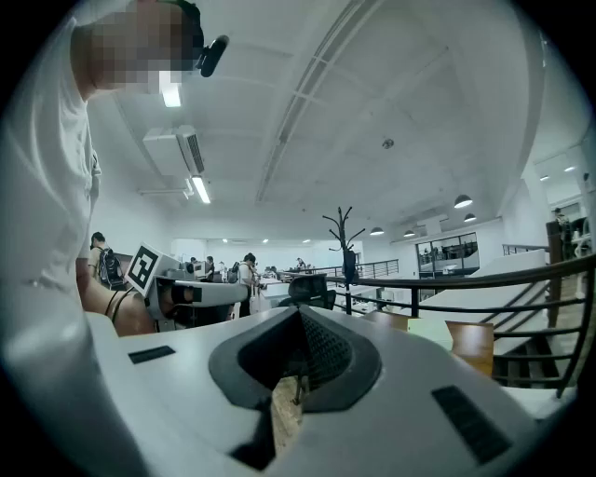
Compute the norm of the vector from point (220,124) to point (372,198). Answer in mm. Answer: 5246 mm
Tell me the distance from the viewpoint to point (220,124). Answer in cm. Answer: 177.8 cm
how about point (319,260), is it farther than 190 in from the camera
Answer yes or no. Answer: yes
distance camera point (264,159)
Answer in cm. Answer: 280.2 cm
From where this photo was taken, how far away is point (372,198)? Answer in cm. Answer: 494.3 cm
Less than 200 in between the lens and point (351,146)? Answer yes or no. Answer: yes
